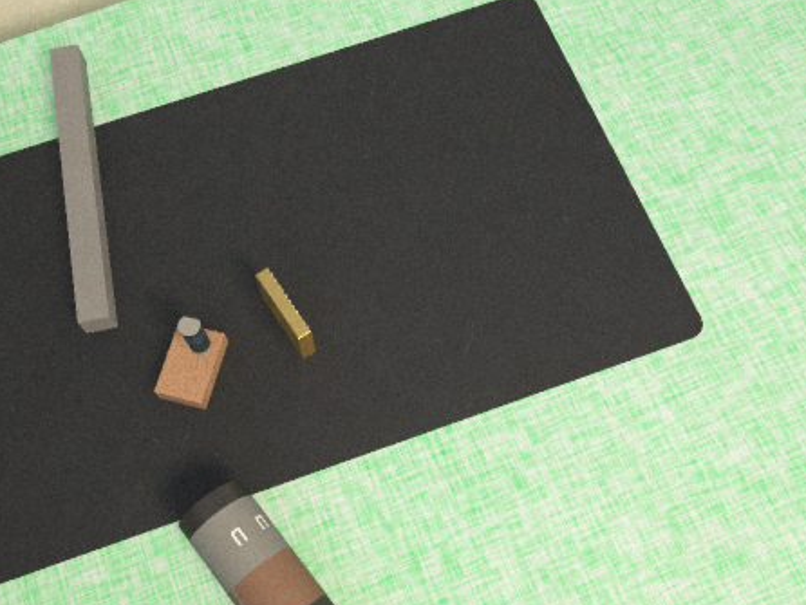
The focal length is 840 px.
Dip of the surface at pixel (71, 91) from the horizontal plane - 0 deg
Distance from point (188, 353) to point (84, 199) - 17 centimeters
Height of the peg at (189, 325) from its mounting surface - 5 centimeters
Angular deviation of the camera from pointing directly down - 22 deg
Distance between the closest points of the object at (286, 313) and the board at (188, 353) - 4 centimeters
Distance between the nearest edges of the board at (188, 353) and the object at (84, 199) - 6 centimeters
